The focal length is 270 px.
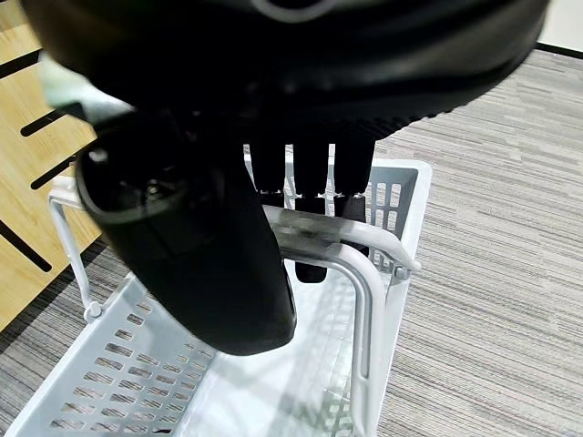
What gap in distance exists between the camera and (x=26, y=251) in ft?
1.72

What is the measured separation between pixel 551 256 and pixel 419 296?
0.43 metres

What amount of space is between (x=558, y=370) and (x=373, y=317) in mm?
740

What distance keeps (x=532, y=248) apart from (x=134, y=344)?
995mm

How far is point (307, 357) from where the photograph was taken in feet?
1.17

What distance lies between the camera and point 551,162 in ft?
3.45

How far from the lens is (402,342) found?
611 millimetres

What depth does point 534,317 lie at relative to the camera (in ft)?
2.12

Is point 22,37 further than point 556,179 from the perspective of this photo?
No

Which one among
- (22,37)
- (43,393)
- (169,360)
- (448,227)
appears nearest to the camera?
(43,393)

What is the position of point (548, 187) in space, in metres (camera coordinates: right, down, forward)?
(0.908, -0.142, 0.958)

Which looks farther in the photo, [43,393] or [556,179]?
[556,179]

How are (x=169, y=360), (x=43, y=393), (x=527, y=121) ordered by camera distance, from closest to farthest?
(x=43, y=393), (x=169, y=360), (x=527, y=121)

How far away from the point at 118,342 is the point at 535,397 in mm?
741

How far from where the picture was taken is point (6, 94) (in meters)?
0.43

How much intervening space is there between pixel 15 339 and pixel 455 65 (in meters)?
0.90

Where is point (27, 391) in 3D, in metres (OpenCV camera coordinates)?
(-0.534, 0.335, 0.548)

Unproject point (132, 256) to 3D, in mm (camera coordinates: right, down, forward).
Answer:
(-35, 6, 61)

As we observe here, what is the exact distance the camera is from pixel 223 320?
0.274ft

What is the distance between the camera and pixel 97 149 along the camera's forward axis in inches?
2.28

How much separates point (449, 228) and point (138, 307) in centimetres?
85.3

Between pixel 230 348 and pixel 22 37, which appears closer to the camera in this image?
pixel 230 348

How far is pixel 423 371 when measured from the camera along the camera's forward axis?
57.1 centimetres
